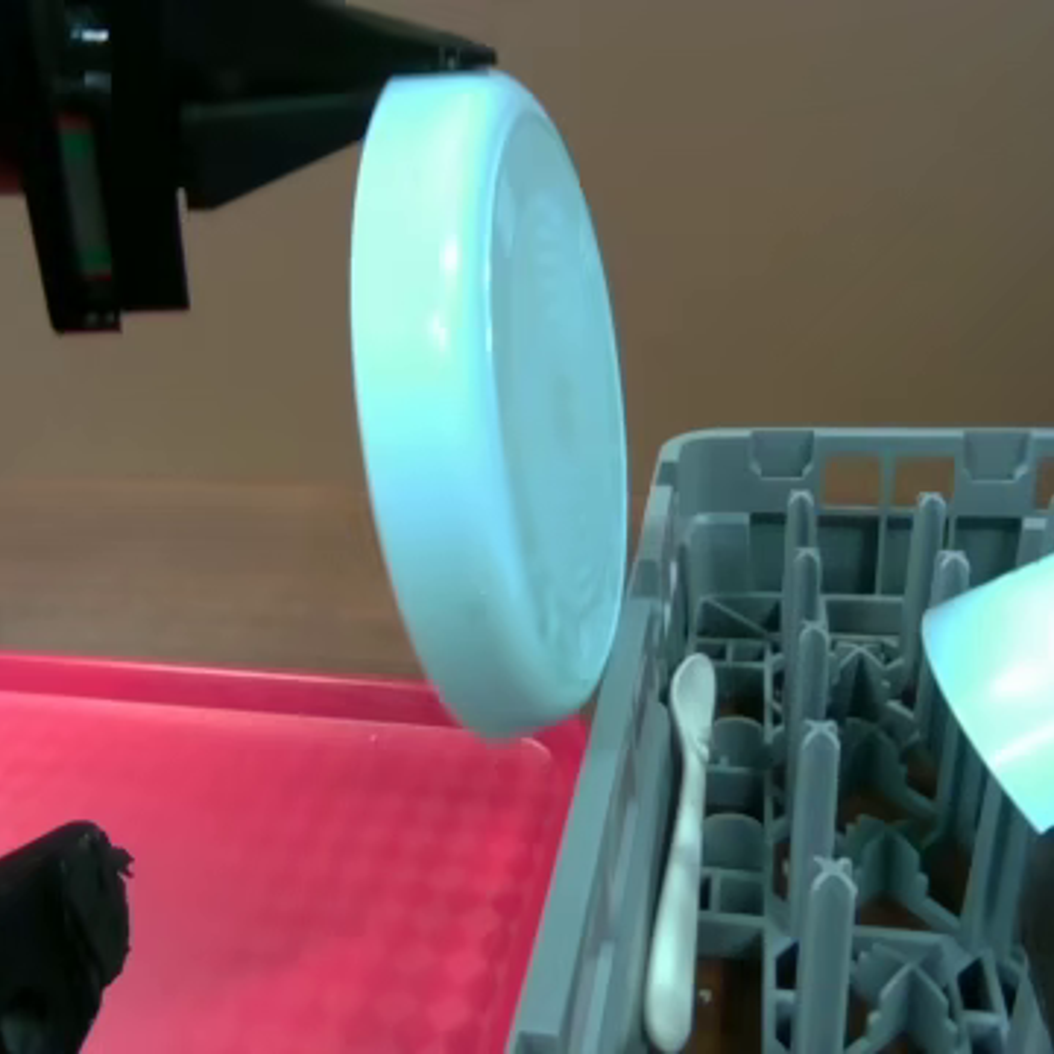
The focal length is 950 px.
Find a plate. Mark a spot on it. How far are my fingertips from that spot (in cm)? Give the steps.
Where the fingertips would meet: pixel (568, 872), depth ≈ 9.5 cm
Plate: pixel (493, 411), depth ≈ 19.3 cm
Forward = object depth - fingertip depth = 19.3 - 9.5 = 9.8 cm
Right of the fingertips ≈ -1.6 cm
Down from the fingertips ≈ -5.8 cm
Total distance = √(forward² + right² + down²) = √(9.8² + (-1.6)² + (-5.8)²) = 11.5 cm
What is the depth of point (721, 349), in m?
0.60
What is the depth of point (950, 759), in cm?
33.0
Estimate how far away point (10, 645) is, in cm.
52.4
